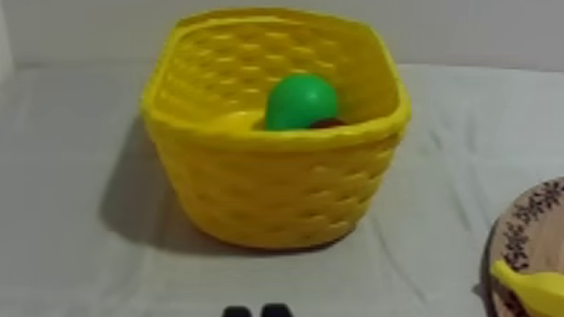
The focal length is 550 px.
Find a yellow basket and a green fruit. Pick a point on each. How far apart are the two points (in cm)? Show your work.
Yellow basket: at (277, 186), depth ≈ 35.5 cm
Green fruit: at (303, 96), depth ≈ 46.9 cm
Gap across the image ≈ 8.4 cm
Depth gap = 46.9 - 35.5 = 11.4 cm
Distance = √(gap across the image² + depth gap²) = √(8.4² + 11.4²) = 14.2 cm
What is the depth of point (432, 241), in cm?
39.5
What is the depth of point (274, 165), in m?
0.344
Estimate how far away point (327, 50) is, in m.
0.508
